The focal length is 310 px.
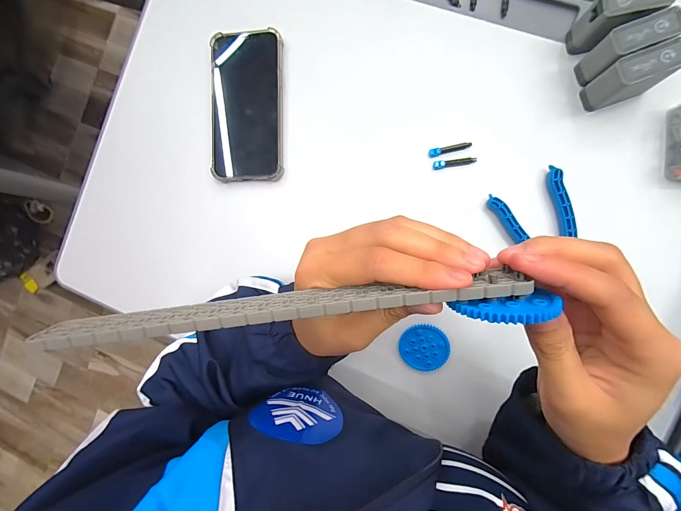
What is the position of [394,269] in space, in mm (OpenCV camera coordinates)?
(26, 7, 148)

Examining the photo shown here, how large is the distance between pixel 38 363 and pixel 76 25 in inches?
46.44

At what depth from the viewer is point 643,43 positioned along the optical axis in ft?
0.85

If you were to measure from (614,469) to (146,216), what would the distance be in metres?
0.58

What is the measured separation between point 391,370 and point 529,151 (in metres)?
0.27

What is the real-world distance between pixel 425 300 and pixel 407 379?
22.1cm

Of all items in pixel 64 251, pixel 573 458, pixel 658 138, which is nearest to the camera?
pixel 573 458

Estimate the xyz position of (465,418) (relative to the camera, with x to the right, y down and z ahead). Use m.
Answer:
(0.131, 0.171, 0.325)

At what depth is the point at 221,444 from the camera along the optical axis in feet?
0.64

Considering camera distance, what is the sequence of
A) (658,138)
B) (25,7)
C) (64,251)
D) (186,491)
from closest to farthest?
(186,491) < (658,138) < (64,251) < (25,7)

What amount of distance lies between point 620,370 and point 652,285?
0.782 ft

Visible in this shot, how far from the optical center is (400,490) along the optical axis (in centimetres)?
17.1

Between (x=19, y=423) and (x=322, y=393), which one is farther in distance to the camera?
(x=19, y=423)

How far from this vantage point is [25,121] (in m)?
1.07

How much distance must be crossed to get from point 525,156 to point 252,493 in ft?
1.20

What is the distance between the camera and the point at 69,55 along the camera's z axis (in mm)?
1067

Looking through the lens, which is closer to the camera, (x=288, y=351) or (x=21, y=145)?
(x=288, y=351)

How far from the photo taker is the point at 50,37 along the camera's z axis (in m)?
1.02

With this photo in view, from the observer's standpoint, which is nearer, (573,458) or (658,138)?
(573,458)

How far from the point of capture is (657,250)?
1.010 feet

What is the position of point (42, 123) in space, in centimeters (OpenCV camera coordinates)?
(-99.2, -43.9, 103.1)

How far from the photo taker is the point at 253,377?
0.835 feet

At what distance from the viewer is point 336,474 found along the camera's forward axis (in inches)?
7.37
